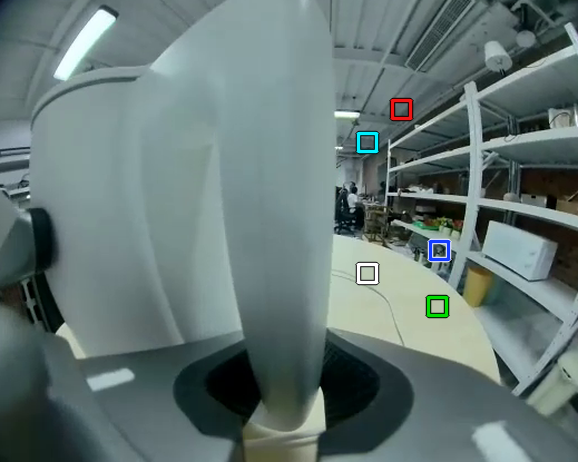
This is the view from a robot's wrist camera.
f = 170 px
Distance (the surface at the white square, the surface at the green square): 0.6 feet
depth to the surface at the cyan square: 14.3 feet
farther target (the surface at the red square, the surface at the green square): the surface at the red square
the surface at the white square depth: 1.2 feet
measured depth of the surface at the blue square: 4.7 feet
